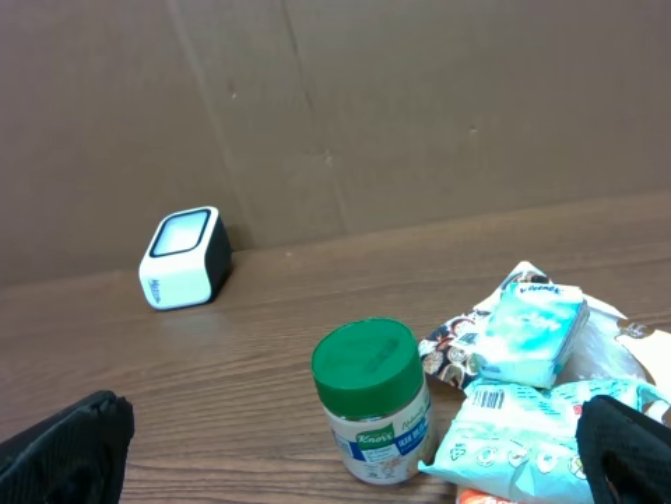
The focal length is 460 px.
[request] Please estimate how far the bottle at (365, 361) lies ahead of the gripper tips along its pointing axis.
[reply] Still 14.0 centimetres.
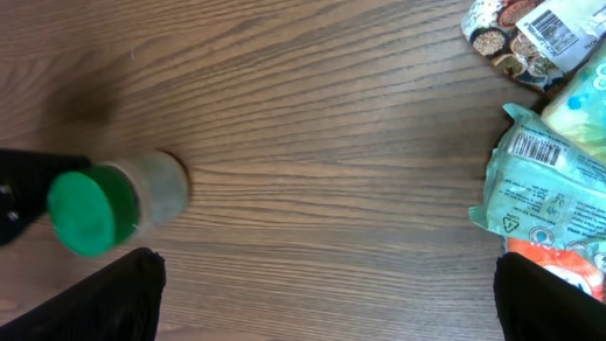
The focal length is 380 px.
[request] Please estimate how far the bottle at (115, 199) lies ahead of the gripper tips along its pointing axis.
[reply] Still 14.6 centimetres.
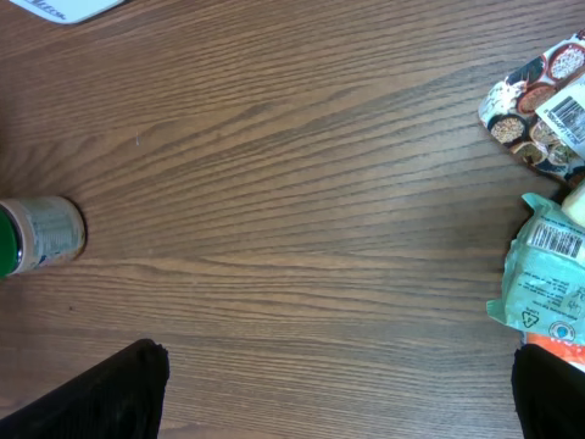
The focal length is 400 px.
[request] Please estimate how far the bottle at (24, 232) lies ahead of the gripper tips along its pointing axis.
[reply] Still 22.4 centimetres.
